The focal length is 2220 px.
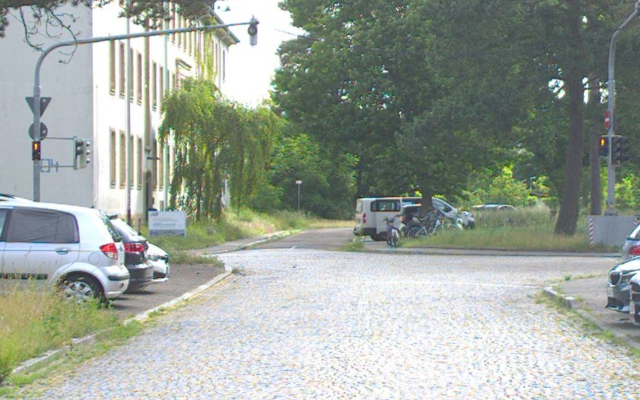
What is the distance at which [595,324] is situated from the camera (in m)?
28.8

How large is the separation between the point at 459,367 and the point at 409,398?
10.2ft

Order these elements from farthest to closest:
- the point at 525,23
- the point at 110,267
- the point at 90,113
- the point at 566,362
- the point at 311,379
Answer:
the point at 90,113, the point at 525,23, the point at 110,267, the point at 566,362, the point at 311,379

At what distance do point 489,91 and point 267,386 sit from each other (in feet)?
178

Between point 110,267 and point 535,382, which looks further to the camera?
point 110,267

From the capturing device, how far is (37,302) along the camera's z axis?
26.8 m

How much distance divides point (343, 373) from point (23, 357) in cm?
278

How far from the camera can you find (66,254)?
29.6 metres

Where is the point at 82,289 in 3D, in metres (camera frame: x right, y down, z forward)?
(-2.94, 1.09, 27.62)

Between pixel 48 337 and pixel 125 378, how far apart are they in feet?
11.9

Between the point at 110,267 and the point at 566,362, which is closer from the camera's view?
the point at 566,362

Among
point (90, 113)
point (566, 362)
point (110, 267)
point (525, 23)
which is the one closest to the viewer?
point (566, 362)

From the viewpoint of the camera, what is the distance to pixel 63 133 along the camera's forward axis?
228 ft

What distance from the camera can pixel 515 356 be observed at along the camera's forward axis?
2183 centimetres

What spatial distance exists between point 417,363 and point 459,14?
2074 inches

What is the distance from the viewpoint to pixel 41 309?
1018 inches

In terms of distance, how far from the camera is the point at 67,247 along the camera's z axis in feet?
97.2

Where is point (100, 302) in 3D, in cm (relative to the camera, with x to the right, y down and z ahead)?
(-248, 116, 2538)

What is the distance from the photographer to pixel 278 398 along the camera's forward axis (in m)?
17.2

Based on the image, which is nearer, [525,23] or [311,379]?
[311,379]

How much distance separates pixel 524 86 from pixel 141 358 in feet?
166

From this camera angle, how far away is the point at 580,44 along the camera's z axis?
72.2 metres

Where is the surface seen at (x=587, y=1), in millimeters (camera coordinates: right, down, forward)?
(8998, -6649, 74756)
